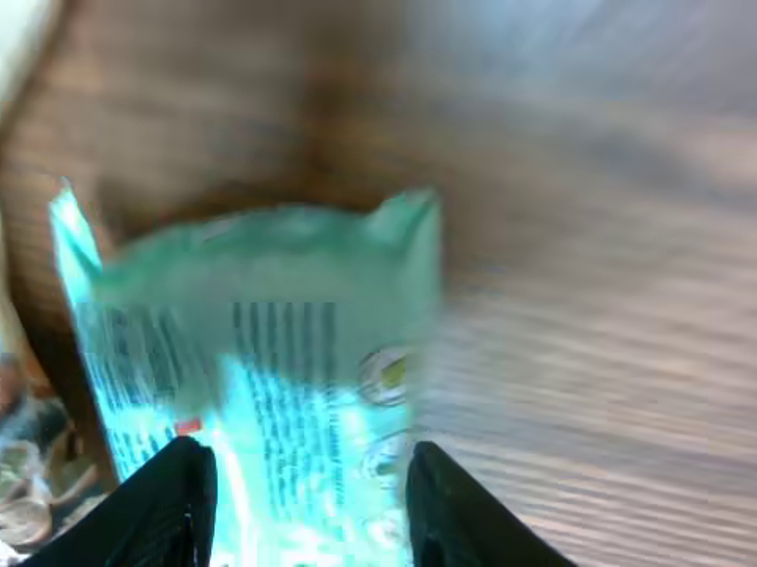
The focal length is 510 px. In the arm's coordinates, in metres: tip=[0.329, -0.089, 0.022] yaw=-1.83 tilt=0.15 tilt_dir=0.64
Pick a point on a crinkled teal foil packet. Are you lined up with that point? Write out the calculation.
Crinkled teal foil packet: pixel (259, 315)
Where the gripper would land: (307, 435)
Gap right in the picture ≈ -0.010 m
Gap up in the picture ≈ 0.026 m
Picture right, in the arm's axes = (cos(yaw), sin(yaw)) = (cos(-1.83), sin(-1.83)) = (-0.256, -0.967)
Picture up, in the arm's axes = (-sin(yaw), cos(yaw)) = (0.967, -0.256)
Move = gap right × picture right + gap up × picture up = -0.010 × (-0.256, -0.967) + 0.026 × (0.967, -0.256) = (0.028, 0.003) m
Goal = tip + move = (0.329, -0.089) + (0.028, 0.003) = (0.357, -0.086) m
Distance to move = √(0.028² + 0.003²) = 0.028 m
Lined up (within 0.02 m)? 0.028 ≥ 0.02, so no
